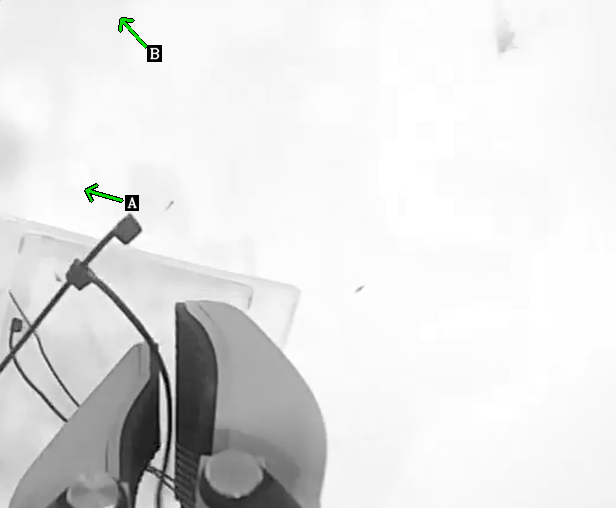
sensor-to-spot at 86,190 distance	18.7 centimetres.
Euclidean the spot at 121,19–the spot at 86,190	5.8 centimetres.
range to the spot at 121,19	19.2 centimetres.
